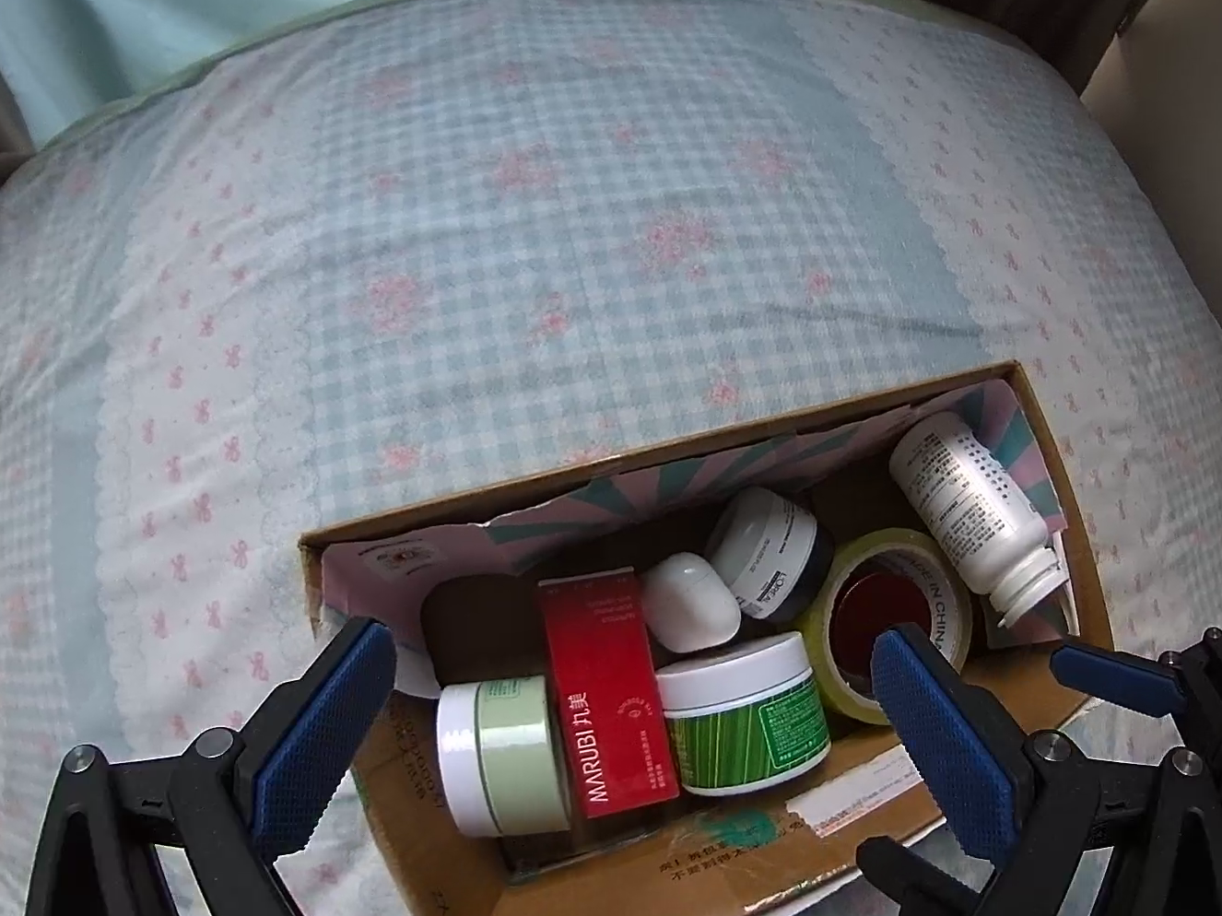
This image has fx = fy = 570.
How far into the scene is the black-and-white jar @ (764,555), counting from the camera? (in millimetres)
approximately 230 millimetres
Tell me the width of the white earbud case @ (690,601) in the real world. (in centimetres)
approximately 4 centimetres
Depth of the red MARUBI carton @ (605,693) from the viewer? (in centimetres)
approximately 22 centimetres
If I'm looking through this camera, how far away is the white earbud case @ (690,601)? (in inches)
approximately 9 inches
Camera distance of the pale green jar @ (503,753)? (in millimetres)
approximately 181 millimetres
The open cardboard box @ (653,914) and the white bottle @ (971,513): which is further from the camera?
the white bottle
